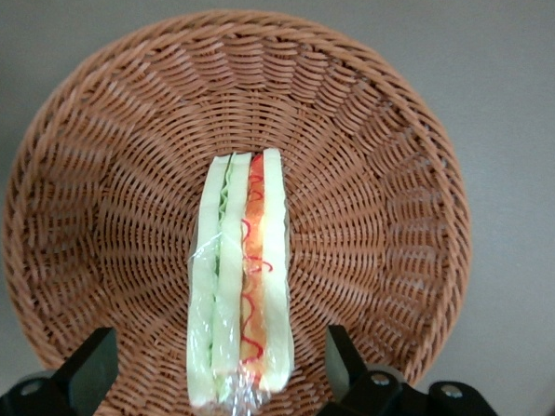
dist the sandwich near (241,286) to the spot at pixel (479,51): 24.6 cm.
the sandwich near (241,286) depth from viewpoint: 17.8 cm.
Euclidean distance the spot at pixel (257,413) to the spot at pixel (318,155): 19.3 cm.
